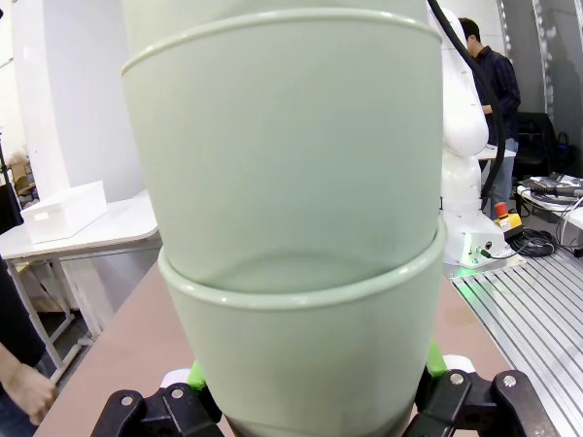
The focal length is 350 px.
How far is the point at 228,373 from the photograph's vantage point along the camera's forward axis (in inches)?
3.17

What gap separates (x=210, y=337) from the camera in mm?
78

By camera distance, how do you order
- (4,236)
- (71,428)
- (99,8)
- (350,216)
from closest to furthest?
(350,216) < (71,428) < (4,236) < (99,8)

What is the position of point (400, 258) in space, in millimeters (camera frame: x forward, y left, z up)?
(71, -23, -8)

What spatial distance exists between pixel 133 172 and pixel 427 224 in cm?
286.2

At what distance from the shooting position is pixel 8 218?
5.482ft

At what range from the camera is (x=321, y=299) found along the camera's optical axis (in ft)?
0.22

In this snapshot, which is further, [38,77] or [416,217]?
[38,77]

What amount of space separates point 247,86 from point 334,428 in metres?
0.09

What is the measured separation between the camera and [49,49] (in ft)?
5.03

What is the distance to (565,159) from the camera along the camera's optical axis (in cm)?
247.4

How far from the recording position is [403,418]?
9.4cm

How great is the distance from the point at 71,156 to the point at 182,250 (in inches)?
87.58

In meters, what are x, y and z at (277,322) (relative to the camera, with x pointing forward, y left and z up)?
(0.069, 0.003, -0.021)

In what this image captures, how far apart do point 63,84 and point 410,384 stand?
2322 mm

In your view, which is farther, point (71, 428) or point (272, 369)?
point (71, 428)

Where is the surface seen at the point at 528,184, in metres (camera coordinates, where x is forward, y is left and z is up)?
(1.049, -0.837, 0.127)

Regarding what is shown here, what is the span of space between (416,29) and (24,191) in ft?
11.06

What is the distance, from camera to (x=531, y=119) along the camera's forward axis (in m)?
2.29

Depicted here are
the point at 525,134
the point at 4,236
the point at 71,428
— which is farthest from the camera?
the point at 525,134

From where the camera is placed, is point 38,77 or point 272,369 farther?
point 38,77

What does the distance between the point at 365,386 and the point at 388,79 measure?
69mm

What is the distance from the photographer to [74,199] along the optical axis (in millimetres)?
1253
